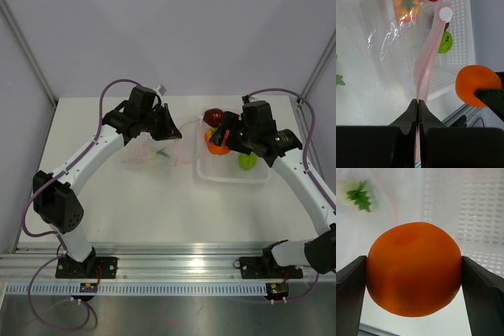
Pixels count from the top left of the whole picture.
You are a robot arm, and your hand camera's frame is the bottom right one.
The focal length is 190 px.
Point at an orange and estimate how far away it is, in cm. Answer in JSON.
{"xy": [413, 263], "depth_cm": 11.6}
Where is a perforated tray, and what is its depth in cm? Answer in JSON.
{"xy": [492, 229], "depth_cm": 33.6}
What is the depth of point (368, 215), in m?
0.456
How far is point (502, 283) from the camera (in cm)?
9.0
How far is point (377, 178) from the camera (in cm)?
43.4
